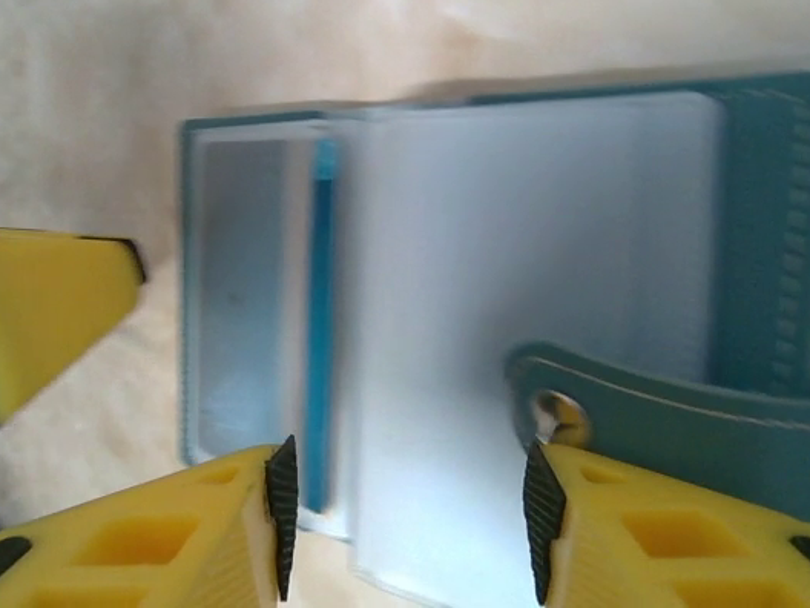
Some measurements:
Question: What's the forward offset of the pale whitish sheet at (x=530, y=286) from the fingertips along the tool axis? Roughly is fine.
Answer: 2 cm

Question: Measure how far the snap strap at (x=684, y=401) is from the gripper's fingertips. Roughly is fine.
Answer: 4 cm

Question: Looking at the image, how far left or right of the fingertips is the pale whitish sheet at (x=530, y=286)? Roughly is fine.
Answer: 2 cm right

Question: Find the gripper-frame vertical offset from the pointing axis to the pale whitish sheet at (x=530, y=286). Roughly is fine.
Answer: 2 cm up

